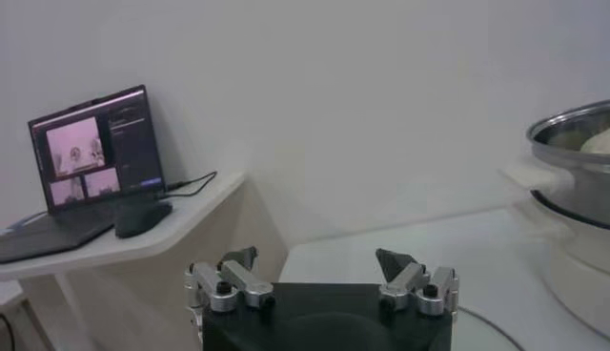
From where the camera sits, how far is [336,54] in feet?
2.110

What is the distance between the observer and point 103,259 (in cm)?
44.1

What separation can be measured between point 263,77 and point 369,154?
0.284 metres

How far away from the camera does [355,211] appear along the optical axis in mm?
731

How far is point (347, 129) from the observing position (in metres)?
0.682

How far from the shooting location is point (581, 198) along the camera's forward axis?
1.027 ft

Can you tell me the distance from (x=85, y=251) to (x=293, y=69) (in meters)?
0.498

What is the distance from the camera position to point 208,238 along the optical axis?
816 mm

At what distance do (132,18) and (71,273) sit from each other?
2.453 ft

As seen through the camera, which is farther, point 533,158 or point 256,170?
point 256,170

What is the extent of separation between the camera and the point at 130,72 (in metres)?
0.721

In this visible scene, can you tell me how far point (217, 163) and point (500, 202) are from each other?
644mm

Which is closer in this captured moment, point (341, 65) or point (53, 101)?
point (341, 65)

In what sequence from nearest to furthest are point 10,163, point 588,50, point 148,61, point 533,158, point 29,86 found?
point 533,158, point 588,50, point 148,61, point 29,86, point 10,163

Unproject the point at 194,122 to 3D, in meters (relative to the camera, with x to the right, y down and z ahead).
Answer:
(-0.261, -0.127, 0.730)

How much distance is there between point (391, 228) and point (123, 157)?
64.6cm

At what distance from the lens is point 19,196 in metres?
0.863

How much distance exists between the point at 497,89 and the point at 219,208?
0.668 m

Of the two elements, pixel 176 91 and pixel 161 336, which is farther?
pixel 161 336

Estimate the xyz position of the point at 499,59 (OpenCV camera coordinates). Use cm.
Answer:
(37.5, -22.7, 60.2)

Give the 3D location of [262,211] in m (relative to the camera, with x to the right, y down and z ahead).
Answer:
(-0.108, 0.084, 0.768)

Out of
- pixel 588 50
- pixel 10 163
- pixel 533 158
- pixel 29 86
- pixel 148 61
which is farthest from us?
pixel 10 163

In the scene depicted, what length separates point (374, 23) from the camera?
2.024ft
